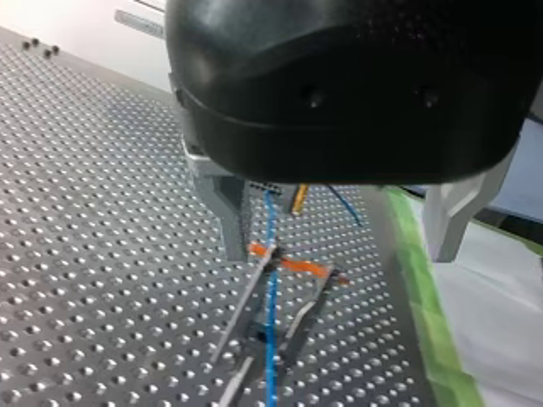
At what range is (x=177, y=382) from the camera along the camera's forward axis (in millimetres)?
334

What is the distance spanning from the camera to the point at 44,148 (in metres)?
0.53

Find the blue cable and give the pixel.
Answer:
(270, 246)

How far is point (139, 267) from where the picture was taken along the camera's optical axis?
0.42 meters

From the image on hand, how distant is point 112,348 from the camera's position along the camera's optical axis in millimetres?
339

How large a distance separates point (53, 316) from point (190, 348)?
3.61 inches

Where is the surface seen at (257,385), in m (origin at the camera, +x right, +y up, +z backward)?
(-0.010, -0.126, -0.355)

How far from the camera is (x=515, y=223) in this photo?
922mm

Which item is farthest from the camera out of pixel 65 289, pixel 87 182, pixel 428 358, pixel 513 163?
pixel 513 163

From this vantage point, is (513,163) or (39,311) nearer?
(39,311)

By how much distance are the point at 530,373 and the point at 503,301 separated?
0.521 feet

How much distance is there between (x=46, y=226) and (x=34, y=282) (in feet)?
0.23

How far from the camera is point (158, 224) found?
485 mm

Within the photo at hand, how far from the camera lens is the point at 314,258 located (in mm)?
539

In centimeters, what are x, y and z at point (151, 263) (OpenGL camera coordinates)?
(-9.8, -5.0, -43.1)

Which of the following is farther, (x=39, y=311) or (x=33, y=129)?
(x=33, y=129)

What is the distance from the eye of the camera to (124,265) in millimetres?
418

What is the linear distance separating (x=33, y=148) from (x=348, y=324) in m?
0.35
